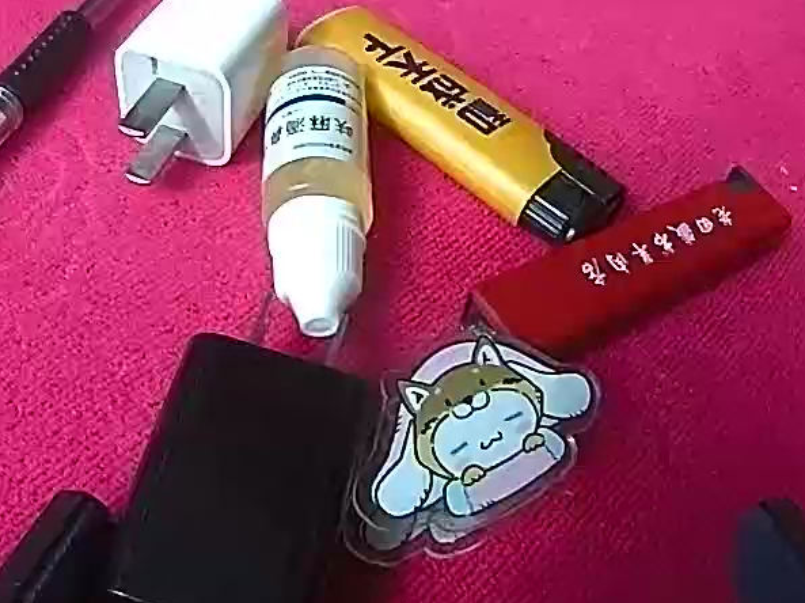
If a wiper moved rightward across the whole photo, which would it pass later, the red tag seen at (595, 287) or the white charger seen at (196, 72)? the red tag
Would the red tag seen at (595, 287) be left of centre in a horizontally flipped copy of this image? yes
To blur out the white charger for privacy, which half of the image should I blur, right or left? left
